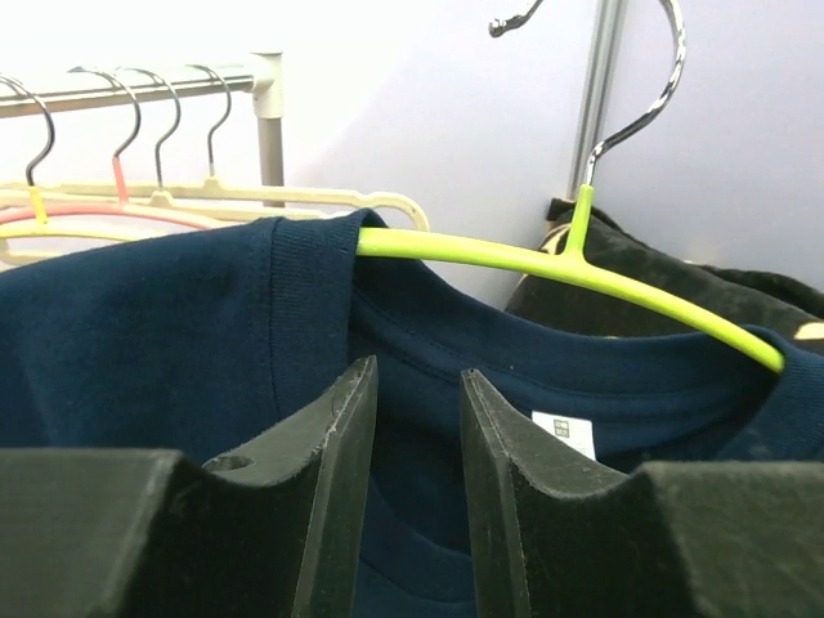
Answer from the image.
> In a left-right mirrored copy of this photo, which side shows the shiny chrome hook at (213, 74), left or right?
right
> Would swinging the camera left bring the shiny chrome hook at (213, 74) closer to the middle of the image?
yes
